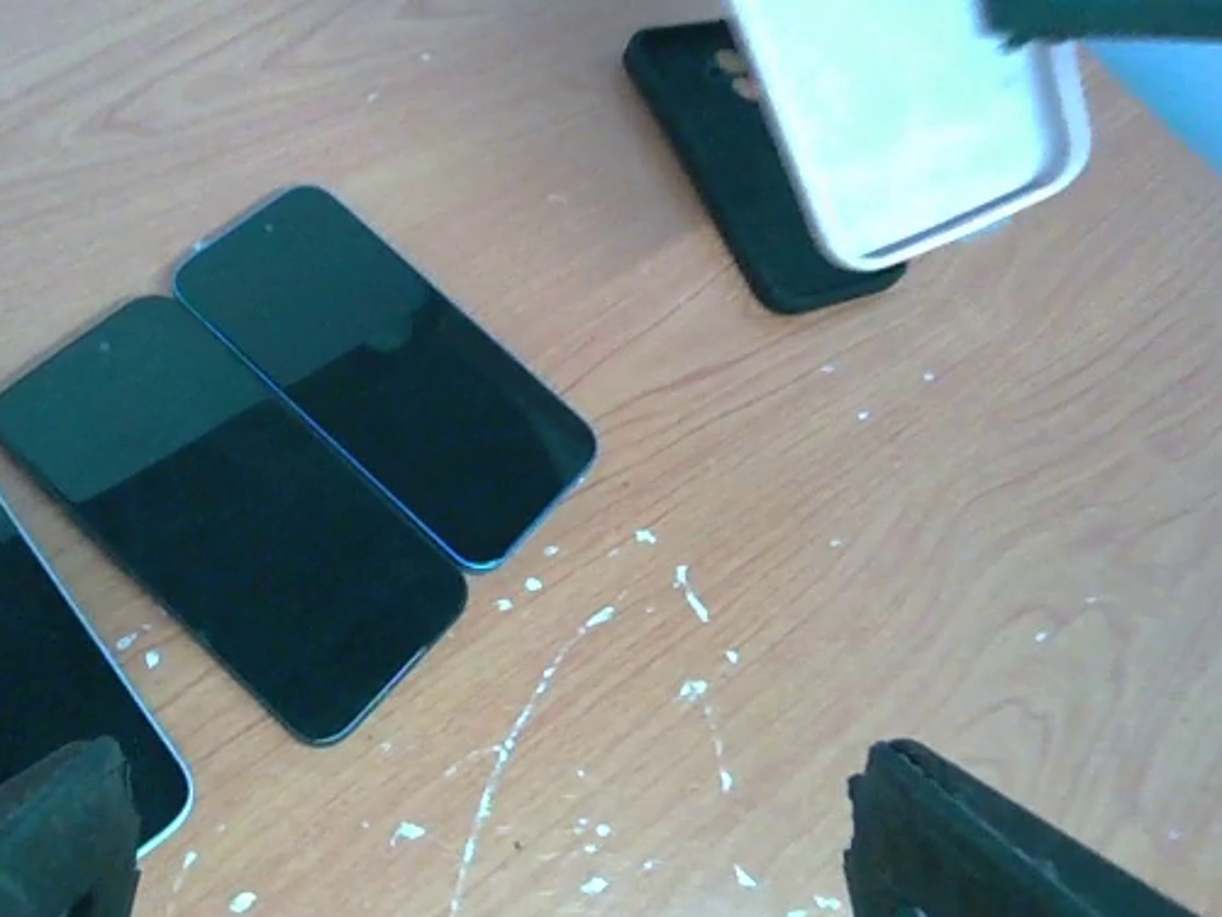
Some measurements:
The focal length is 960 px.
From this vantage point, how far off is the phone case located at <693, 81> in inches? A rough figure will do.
17 in
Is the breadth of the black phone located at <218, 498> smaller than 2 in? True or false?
false
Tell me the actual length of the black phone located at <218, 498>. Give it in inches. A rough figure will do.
6 in
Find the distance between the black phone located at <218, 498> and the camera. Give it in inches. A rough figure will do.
11 in
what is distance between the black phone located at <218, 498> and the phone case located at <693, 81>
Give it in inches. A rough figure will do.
11 in
